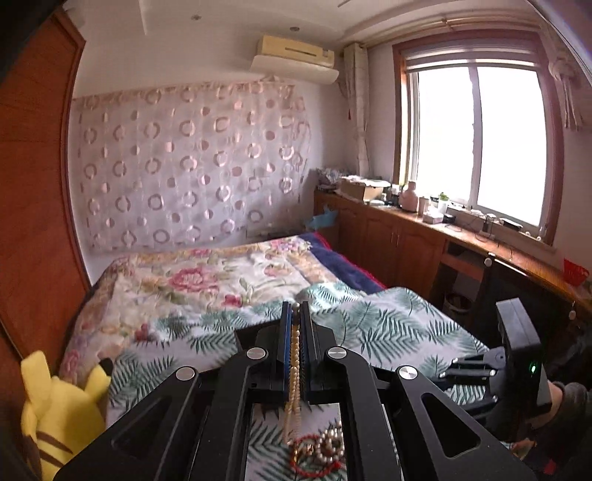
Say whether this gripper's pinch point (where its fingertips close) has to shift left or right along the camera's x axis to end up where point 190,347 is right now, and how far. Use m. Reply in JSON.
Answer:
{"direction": "left", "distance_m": 0.189}

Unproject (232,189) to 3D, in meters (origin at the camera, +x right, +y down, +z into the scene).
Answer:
(-0.587, -0.580, 2.002)

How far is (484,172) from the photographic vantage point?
1.21 metres

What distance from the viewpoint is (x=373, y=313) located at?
18.15 inches

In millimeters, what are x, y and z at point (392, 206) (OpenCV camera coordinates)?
(800, -378, 1747)

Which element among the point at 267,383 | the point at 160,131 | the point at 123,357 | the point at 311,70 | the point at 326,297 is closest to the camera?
the point at 267,383

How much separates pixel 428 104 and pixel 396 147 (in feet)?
1.86

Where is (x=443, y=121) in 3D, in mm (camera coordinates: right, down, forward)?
(1268, -1126, 1416)

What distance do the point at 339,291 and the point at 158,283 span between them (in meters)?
0.92

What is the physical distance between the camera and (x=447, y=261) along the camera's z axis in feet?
3.88

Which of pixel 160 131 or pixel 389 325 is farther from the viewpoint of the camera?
pixel 160 131

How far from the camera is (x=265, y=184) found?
2116 mm

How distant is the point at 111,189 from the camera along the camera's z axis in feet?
4.77

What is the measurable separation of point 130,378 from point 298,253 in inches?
48.37

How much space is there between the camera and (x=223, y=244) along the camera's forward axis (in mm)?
2151

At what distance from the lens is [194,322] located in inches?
28.86

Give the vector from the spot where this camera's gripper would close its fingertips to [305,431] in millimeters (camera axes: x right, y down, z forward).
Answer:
(13, 200, 98)

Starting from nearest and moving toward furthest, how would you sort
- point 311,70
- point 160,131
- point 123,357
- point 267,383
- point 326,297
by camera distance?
1. point 267,383
2. point 123,357
3. point 326,297
4. point 160,131
5. point 311,70

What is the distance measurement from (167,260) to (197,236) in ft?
2.63

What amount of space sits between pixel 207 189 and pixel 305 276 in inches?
51.49

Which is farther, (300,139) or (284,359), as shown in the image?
(300,139)

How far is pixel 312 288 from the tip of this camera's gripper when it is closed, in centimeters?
88.3

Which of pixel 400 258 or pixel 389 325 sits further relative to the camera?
pixel 400 258

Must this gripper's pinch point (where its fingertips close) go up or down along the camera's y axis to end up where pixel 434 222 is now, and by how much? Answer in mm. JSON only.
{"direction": "up", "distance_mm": 234}

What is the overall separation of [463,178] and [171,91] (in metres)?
2.56

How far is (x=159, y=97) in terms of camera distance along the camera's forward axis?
53.51 inches

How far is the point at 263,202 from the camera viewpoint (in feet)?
7.14
